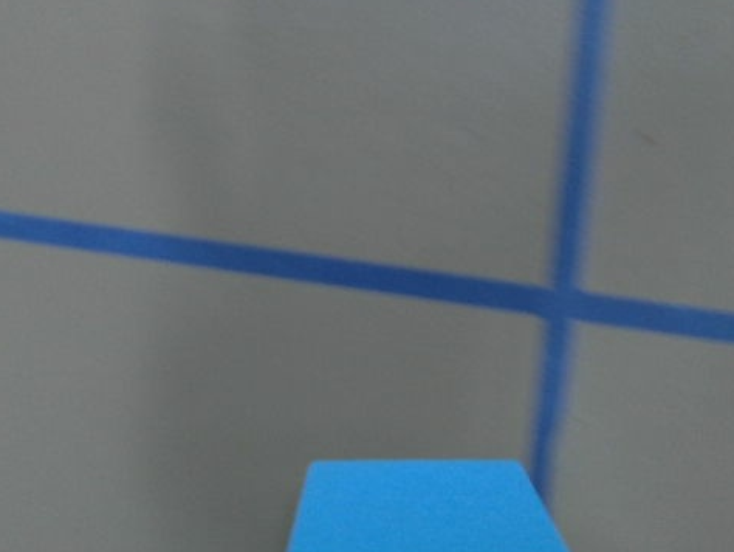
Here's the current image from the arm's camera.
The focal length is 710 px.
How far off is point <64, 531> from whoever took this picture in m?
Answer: That's 0.280 m.
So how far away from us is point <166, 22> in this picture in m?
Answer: Point <166, 22> sits about 0.248 m away.
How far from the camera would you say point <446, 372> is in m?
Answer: Looks like 0.255 m.
